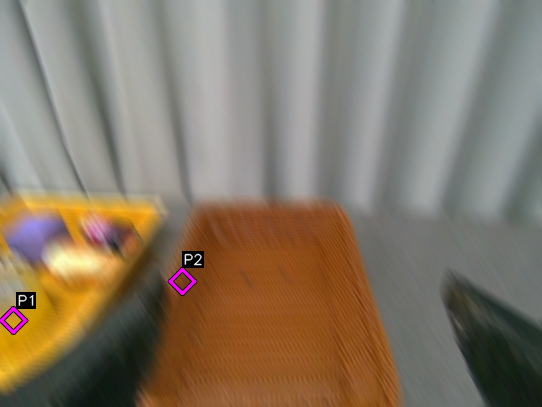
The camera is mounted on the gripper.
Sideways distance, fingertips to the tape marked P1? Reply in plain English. Lining my fingers up with the tape marked P1 takes a sideways move of 29.8 cm to the left.
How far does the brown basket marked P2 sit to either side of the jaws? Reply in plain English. With respect to the gripper tips, the lateral displacement of the brown basket marked P2 is 11.9 cm to the left.
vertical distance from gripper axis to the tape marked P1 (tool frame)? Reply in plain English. The up/down move of the end effector in its own frame that lines it up with the tape marked P1 is 22.8 cm down.
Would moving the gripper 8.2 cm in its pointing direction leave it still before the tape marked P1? yes
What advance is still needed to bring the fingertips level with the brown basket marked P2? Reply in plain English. Depth-wise, along the approach, the brown basket marked P2 lies in front of the fingers by 24.0 cm.
